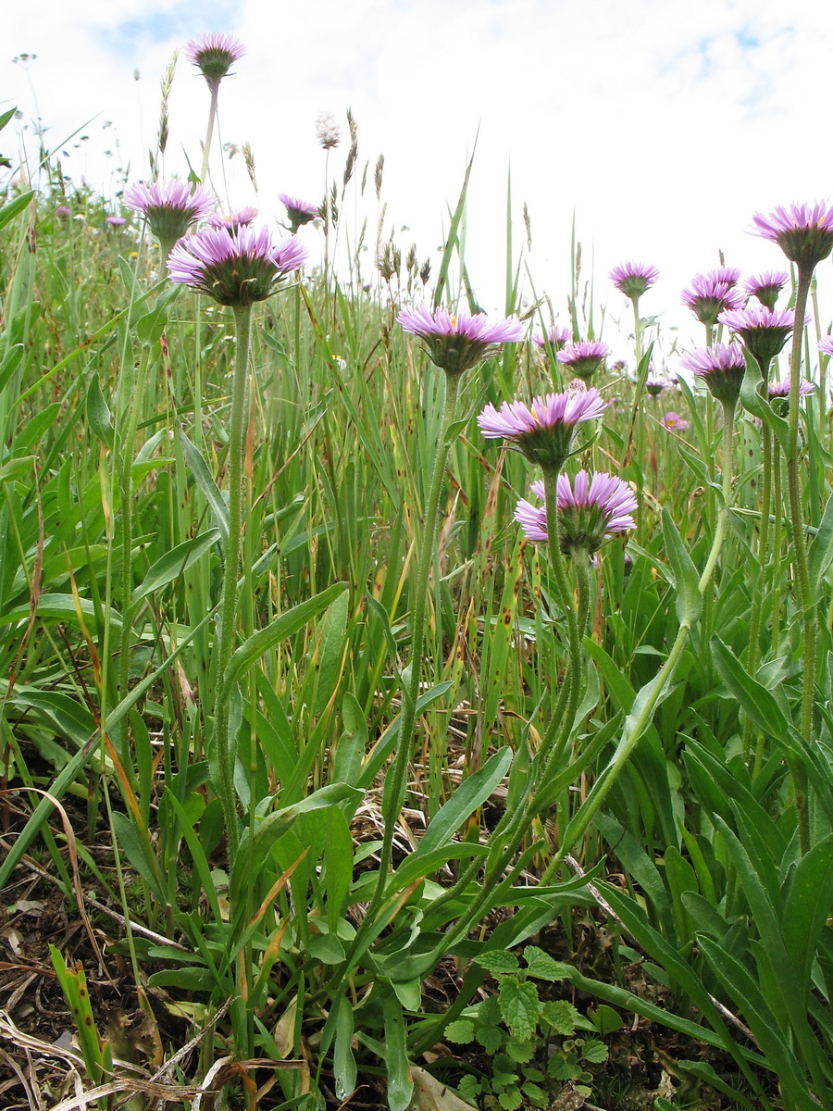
distance camera to the hairy green stem at pixel (x=800, y=539) ... 339 mm
